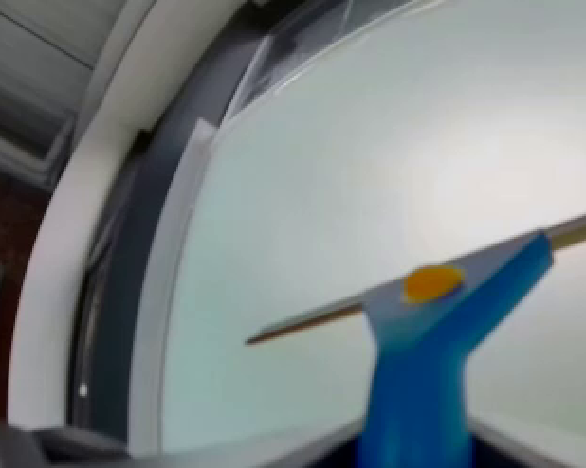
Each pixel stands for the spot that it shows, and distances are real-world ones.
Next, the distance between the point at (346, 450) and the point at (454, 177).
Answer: 18.8 cm.
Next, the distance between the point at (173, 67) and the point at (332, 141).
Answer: 119.3 cm.
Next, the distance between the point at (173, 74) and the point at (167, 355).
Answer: 119.2 cm.
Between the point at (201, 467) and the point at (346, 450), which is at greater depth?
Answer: The point at (201, 467).
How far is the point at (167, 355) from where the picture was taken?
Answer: 47.7 cm.
